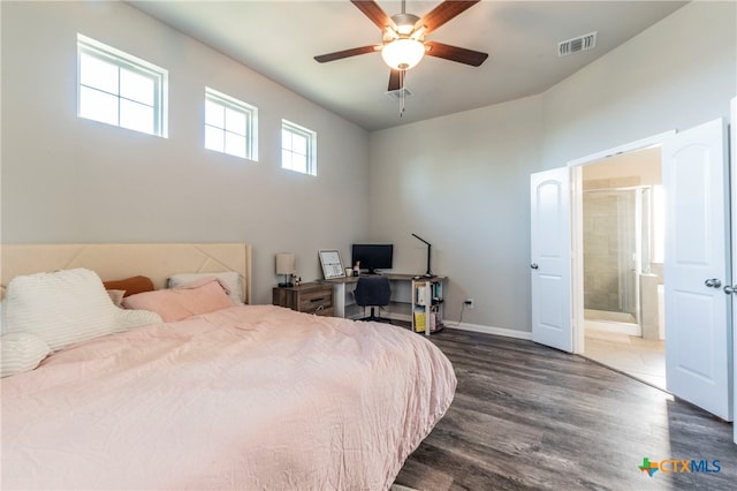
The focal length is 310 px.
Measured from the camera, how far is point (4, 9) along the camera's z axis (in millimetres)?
1989

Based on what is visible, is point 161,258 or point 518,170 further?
point 518,170

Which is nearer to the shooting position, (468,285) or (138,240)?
(138,240)

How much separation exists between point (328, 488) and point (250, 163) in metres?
3.28

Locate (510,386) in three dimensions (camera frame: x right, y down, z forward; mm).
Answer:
(1280, 1270, 2758)

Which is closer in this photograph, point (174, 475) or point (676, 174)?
point (174, 475)

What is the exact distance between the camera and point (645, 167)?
4.70 meters

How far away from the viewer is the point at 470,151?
466 cm

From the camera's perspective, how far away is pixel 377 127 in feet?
17.5

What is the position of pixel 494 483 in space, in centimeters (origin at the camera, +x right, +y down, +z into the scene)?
(67, 126, 163)

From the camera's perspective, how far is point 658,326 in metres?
4.11

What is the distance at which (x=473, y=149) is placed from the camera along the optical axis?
15.2 ft

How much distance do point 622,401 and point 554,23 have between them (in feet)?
10.8

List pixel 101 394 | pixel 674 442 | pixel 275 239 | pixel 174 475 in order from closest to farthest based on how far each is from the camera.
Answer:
pixel 174 475 < pixel 101 394 < pixel 674 442 < pixel 275 239

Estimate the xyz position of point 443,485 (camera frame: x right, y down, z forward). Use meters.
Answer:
(0.40, 1.27, 1.62)

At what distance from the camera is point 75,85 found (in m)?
2.28

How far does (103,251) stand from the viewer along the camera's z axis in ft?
7.64

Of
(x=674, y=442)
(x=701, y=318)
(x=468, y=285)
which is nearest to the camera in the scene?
(x=674, y=442)

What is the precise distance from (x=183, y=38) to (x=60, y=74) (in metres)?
1.12

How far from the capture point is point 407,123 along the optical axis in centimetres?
516

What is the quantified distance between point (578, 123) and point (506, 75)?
3.34 feet

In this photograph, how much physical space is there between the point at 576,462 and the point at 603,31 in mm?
3577

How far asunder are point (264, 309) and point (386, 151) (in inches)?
148
